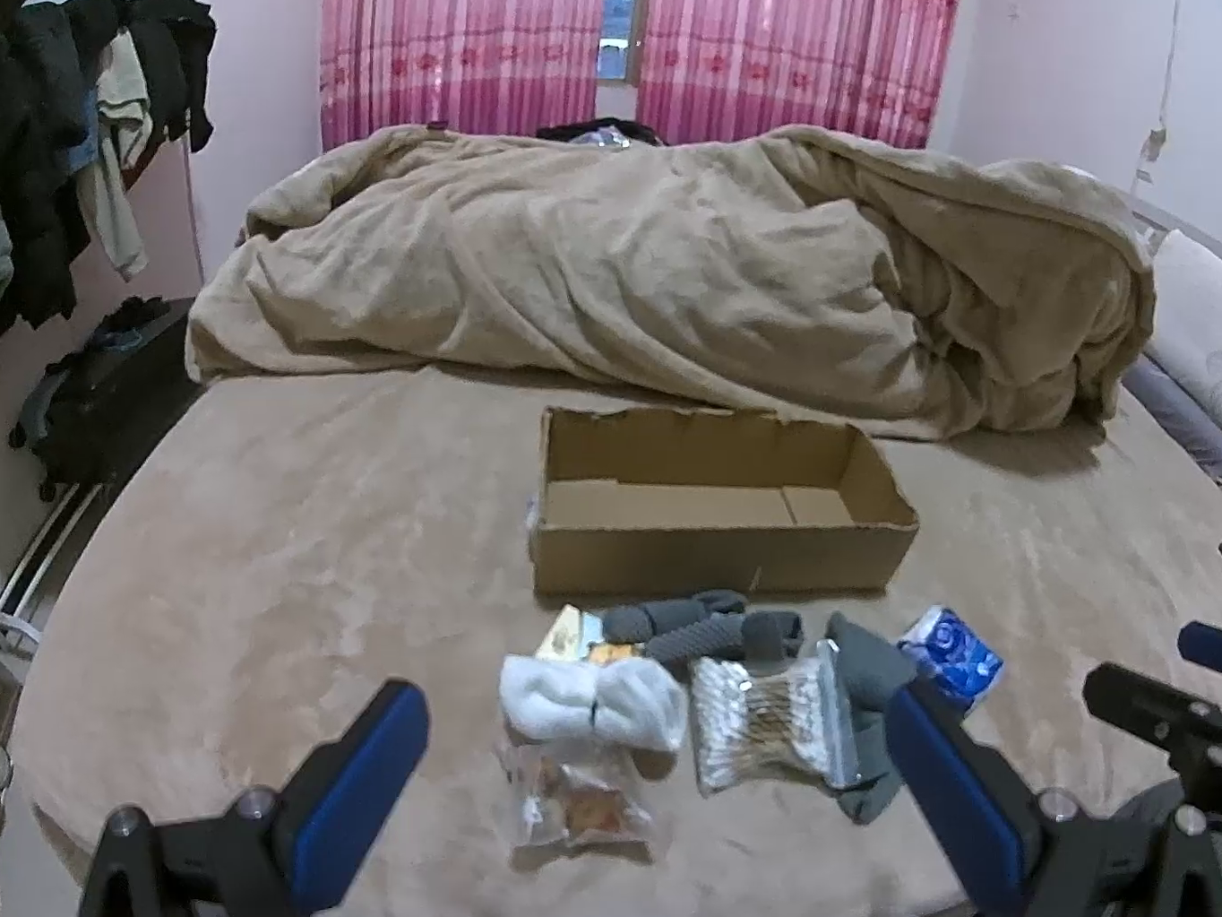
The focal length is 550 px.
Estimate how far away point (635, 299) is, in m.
0.49
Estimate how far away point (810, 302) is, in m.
0.47
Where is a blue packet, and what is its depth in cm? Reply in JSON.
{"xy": [948, 652], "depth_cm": 33.3}
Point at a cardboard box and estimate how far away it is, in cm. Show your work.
Pixel: (658, 502)
Endpoints: (537, 502), (907, 502)
Apparent size = 907 - 537 = 370 px
Actual size ≈ 27.3 cm
Distance from the camera = focal length × actual size / apparent size = 550 × 27.3 / 370 = 40.6 cm
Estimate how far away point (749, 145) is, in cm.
59.3
